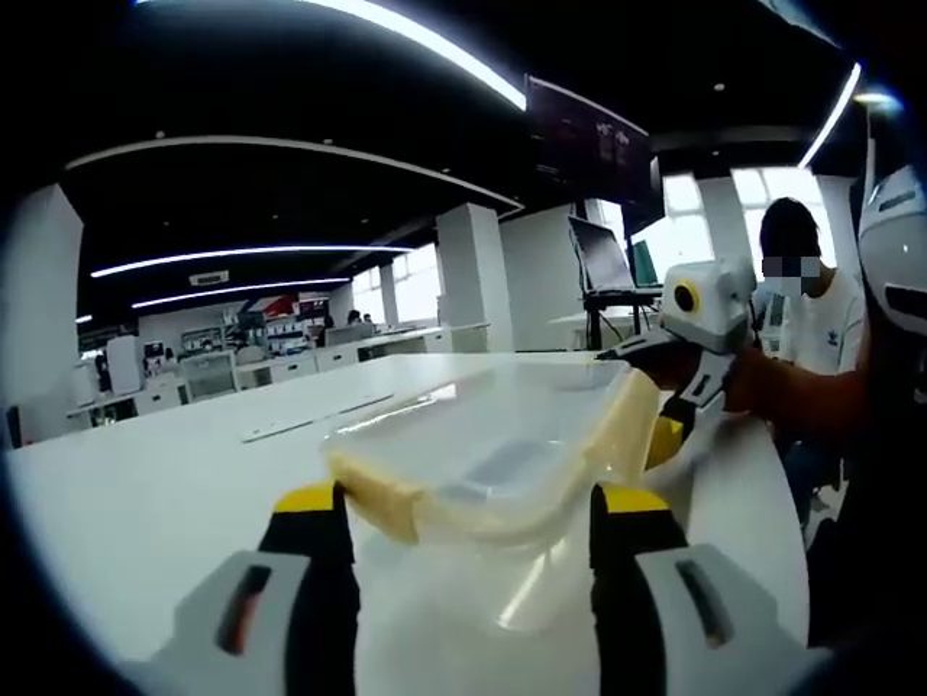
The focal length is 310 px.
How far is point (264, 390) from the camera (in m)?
0.768
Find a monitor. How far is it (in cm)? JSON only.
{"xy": [603, 261], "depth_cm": 87.7}
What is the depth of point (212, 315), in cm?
463.1
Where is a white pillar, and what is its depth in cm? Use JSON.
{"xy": [468, 231], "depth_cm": 436.8}
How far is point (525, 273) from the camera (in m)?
5.116
